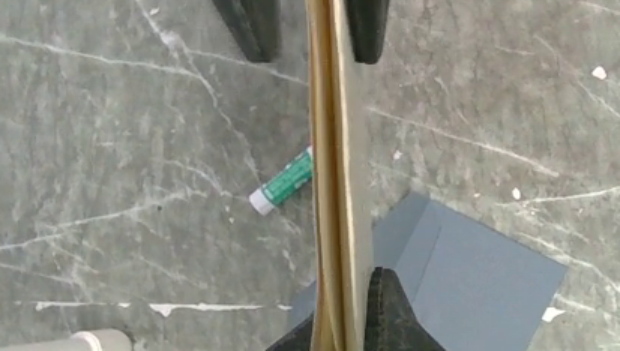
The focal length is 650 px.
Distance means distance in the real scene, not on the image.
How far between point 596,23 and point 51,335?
0.512 m

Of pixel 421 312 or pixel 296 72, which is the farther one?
pixel 296 72

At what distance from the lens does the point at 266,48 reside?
5.86 inches

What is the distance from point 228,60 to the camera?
1.865 ft

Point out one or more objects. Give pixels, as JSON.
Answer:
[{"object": "tan letter", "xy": [337, 137]}]

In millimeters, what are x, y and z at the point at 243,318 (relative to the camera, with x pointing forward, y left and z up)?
(518, 50, -113)

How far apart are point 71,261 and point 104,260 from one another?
34mm

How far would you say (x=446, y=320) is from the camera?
0.457 meters

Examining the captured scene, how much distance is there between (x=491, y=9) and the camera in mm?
490

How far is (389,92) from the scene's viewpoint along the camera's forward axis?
509 millimetres

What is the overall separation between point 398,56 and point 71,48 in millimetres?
313

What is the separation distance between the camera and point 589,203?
1.432ft

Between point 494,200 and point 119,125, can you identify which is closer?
point 494,200

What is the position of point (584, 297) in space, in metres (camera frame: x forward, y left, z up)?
(0.426, -0.191, -0.085)

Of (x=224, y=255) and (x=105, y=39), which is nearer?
(x=224, y=255)

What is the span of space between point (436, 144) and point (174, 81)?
239 millimetres

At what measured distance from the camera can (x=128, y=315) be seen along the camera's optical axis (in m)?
0.557

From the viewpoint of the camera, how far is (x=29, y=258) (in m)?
0.606
